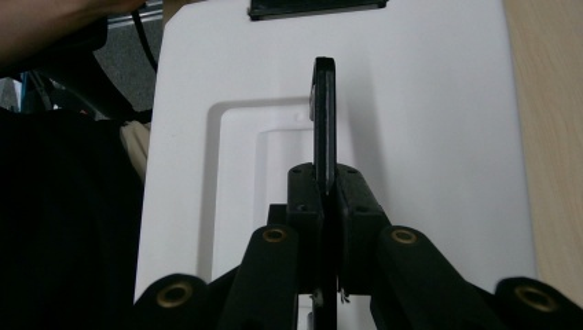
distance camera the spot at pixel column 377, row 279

7.0 cm.

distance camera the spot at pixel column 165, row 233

13.6 cm.

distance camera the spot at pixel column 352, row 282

7.4 cm.

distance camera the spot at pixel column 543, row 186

28.3 cm.

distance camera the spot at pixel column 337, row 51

13.1 cm.

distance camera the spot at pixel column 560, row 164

28.4 cm.

